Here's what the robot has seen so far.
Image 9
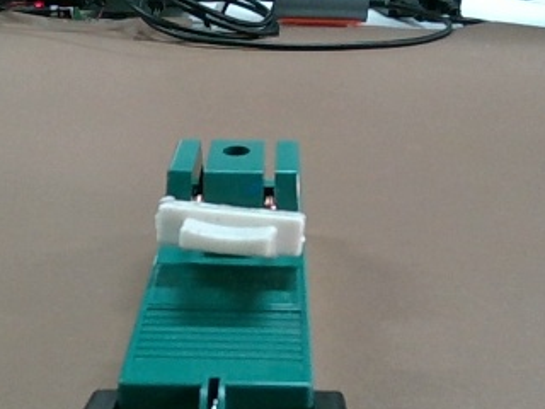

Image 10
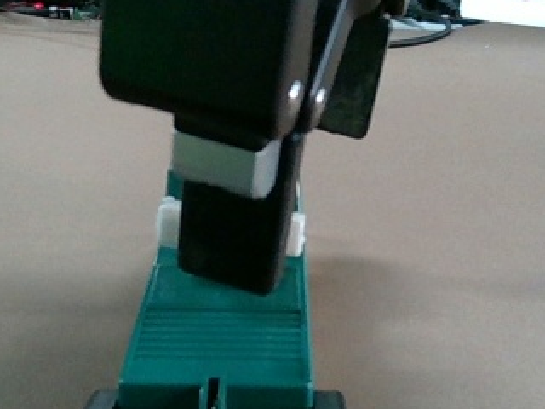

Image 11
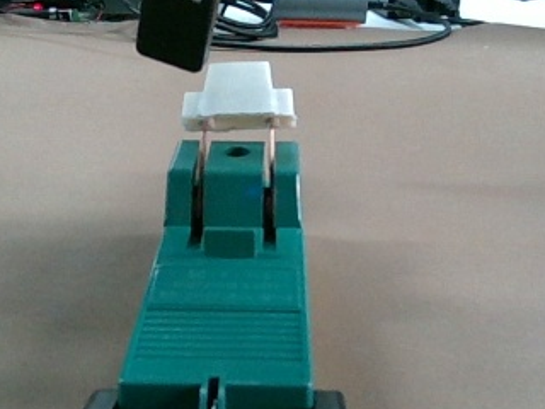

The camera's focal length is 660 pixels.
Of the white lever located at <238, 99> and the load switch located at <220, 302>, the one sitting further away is the white lever.
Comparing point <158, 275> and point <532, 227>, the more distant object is point <532, 227>.
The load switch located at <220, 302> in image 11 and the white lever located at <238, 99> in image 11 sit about 8 centimeters from each other.
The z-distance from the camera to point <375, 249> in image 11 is 25 centimeters.
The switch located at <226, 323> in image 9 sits 16 centimeters from the camera.
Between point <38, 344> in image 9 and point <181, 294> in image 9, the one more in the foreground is point <181, 294> in image 9.
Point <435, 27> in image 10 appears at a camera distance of 64 centimeters.
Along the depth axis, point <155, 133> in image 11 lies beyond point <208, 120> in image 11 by 15 centimeters.
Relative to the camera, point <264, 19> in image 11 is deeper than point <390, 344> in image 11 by 40 centimeters.
